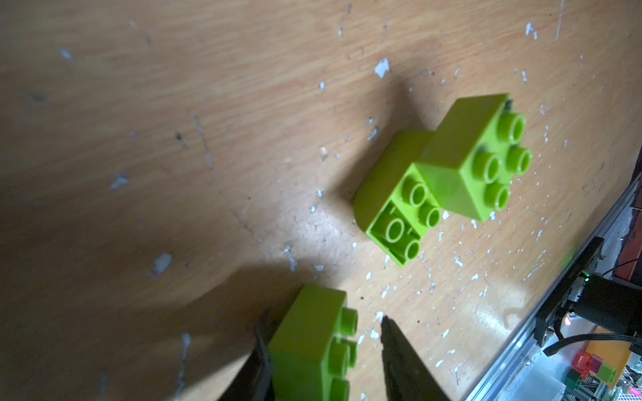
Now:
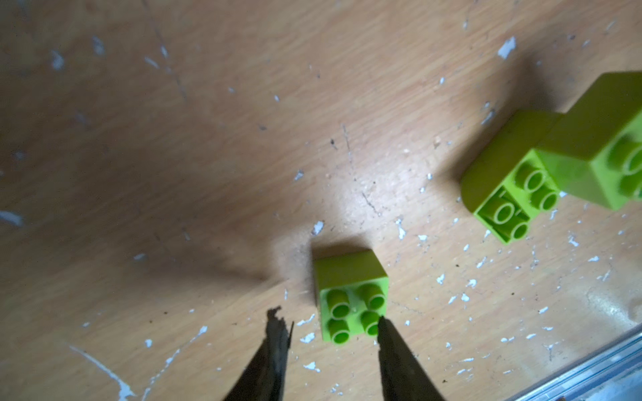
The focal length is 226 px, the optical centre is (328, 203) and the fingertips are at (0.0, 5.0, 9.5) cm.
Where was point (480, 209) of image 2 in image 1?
[372, 226]
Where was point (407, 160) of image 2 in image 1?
[291, 172]
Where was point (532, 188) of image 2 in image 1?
[417, 203]
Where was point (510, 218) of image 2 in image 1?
[402, 236]
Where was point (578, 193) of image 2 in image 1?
[455, 210]
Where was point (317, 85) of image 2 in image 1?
[146, 51]
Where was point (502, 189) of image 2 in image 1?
[391, 206]
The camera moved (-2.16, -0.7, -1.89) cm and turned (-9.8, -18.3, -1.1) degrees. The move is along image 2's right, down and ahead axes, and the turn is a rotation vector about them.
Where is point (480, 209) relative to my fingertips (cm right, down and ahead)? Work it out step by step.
In image 1: (372, 226)
Lens distortion: small
Without the rotation = (372, 226) rotated by (9.8, 18.3, 1.1) degrees = (455, 189)
Shift in x = 455 - 480 = -25 px
Pixels from centre = 455 - 328 = 127 px
Depth = (focal length · move right - pixels from centre · move ahead) / shift = (226 · (-2.16) - 127 · (-1.89)) / (-25) = (-488.16 - (-240.03)) / (-25) = -248.13 / (-25) = 9.9 cm
Right of the camera = (x - centre x) · depth / focal length = (480 - 328) · 9.9 / 226 = 6.7 cm
Down from the camera = (y - centre y) · depth / focal length = (209 - 203) · 9.9 / 226 = 0.3 cm
Offset = (right, down, depth) - fingertips = (6.7, 0.3, 9.9) - (0.0, 5.0, 9.5) = (6.7, -4.7, 0.4) cm
Between the fingers? no
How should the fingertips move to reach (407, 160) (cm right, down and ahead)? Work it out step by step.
In image 1: (291, 172)
Lens distortion: small
Without the rotation = (291, 172) rotated by (9.8, 18.3, 1.1) degrees = (365, 131)
Shift in x = 365 - 407 = -42 px
Pixels from centre = 365 - 328 = 37 px
Depth = (focal length · move right - pixels from centre · move ahead) / shift = (226 · (-2.16) - 37 · (-1.89)) / (-42) = (-488.16 - (-69.93)) / (-42) = -418.23 / (-42) = 10.0 cm
Right of the camera = (x - centre x) · depth / focal length = (407 - 328) · 10.0 / 226 = 3.5 cm
Down from the camera = (y - centre y) · depth / focal length = (160 - 203) · 10.0 / 226 = -1.9 cm
Offset = (right, down, depth) - fingertips = (3.5, -1.9, 10.0) - (0.0, 5.0, 9.5) = (3.5, -6.9, 0.5) cm
Between the fingers? no
